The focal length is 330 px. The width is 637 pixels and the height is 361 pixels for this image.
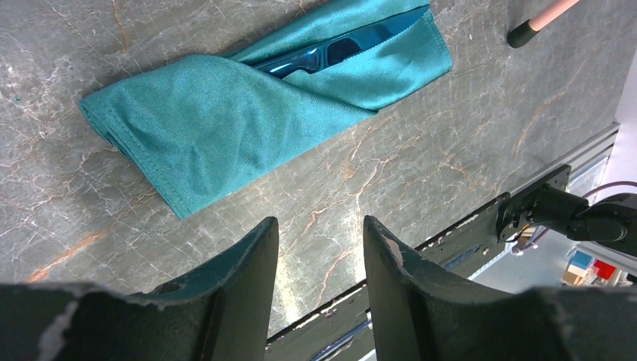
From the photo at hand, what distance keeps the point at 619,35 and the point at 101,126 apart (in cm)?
68.6

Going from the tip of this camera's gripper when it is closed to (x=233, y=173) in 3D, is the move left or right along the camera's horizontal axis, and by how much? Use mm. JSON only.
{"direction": "left", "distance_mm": 53}

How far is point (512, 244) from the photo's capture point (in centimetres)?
55.2

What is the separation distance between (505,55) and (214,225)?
347 mm

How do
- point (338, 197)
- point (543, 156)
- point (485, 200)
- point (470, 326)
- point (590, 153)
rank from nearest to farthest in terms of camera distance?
point (470, 326) < point (338, 197) < point (485, 200) < point (543, 156) < point (590, 153)

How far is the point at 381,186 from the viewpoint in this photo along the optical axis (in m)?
0.317

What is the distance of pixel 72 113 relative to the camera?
166 mm

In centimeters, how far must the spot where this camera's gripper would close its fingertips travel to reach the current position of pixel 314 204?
12.9

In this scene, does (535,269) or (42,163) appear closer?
(42,163)

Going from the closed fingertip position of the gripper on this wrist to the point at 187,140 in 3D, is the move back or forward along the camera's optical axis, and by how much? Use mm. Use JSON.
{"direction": "forward", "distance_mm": 30}

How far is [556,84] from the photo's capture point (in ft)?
1.451

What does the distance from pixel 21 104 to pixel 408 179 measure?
0.976 ft

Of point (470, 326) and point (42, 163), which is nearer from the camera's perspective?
point (470, 326)

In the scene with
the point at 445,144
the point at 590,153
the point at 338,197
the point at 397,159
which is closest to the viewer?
the point at 338,197

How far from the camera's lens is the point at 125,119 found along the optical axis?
0.160 metres

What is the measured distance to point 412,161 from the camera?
0.330 meters

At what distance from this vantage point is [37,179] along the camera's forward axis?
0.551 ft

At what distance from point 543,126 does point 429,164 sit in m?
0.244

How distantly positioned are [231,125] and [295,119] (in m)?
0.042

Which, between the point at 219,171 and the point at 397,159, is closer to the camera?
the point at 219,171

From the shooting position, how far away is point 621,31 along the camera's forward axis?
0.496 m

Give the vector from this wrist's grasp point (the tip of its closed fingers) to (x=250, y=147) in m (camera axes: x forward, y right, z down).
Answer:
(0.052, -0.043, -0.039)

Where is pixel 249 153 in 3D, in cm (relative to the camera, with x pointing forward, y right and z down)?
(20.1, -4.6, -1.8)

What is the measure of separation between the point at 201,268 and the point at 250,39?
16.0 centimetres

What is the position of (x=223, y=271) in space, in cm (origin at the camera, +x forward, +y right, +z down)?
(8.5, -2.6, 2.3)

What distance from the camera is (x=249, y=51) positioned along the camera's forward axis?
0.190 meters

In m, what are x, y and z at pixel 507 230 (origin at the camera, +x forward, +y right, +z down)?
(0.497, 0.283, 0.075)
